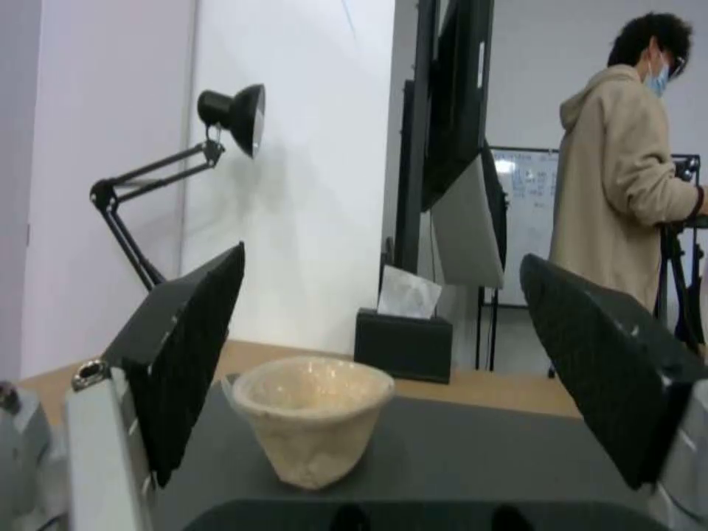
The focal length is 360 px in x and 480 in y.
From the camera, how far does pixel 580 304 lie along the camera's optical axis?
9.3cm

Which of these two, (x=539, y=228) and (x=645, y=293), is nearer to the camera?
(x=645, y=293)

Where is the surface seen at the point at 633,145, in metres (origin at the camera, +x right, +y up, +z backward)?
(0.935, 0.306, -1.193)

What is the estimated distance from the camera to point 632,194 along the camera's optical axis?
1198 mm

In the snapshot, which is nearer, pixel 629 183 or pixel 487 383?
pixel 487 383

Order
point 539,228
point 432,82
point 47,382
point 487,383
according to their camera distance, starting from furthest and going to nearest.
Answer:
point 539,228, point 432,82, point 487,383, point 47,382

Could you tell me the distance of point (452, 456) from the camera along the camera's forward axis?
44.0 centimetres

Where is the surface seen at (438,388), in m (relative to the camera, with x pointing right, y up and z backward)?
(0.166, -0.179, -0.706)

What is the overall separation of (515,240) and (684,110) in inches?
56.71

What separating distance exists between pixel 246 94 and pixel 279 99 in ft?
0.637

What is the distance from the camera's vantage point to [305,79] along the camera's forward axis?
3.074 ft

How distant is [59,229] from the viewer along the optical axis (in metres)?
0.929

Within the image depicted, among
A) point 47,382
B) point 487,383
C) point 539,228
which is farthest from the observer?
point 539,228

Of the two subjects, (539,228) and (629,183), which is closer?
(629,183)

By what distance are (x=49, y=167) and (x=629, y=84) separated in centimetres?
180.7

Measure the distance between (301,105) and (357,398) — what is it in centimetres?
67.7

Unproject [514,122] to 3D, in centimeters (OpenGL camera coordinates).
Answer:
(128.9, 87.3, -287.9)

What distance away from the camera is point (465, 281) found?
84.71 inches

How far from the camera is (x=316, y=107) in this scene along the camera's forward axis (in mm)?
935

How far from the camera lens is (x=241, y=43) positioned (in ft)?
3.108

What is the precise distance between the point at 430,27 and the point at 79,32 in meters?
0.944

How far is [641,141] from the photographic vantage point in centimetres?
117.7

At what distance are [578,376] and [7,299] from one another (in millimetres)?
1208
